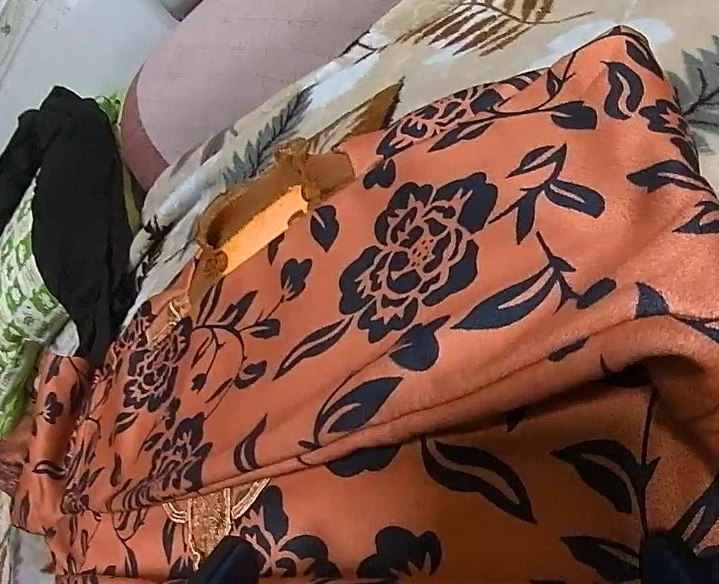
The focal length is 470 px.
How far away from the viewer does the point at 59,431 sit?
34.6cm

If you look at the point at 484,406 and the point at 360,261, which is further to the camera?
the point at 360,261

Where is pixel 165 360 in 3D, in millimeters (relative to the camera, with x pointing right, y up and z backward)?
(-132, -40, -293)

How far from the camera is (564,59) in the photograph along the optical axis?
18.2 centimetres

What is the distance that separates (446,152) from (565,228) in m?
0.081

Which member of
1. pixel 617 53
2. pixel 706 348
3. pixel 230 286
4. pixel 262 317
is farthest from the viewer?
pixel 230 286

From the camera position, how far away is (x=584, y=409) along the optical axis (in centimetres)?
10.5

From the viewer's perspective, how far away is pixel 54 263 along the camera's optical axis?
1.606ft

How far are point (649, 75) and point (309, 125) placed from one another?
0.939ft

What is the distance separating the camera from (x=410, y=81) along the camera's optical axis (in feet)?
1.050

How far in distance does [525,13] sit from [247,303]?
289 mm

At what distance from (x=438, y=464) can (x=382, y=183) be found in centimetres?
13.6

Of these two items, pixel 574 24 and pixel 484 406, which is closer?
pixel 484 406

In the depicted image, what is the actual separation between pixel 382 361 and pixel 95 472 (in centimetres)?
27.3

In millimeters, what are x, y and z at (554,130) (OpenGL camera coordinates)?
(70, 65, -160)

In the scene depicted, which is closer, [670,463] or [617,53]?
[670,463]

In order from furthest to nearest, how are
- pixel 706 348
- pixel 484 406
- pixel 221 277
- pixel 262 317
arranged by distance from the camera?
1. pixel 221 277
2. pixel 262 317
3. pixel 484 406
4. pixel 706 348

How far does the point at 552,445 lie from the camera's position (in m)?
0.106

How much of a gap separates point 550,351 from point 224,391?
0.161 metres

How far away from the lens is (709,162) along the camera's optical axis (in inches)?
5.14

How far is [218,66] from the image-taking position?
1.557 feet

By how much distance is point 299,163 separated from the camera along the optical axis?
285mm

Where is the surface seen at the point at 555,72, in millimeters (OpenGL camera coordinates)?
(81, 105, -183)
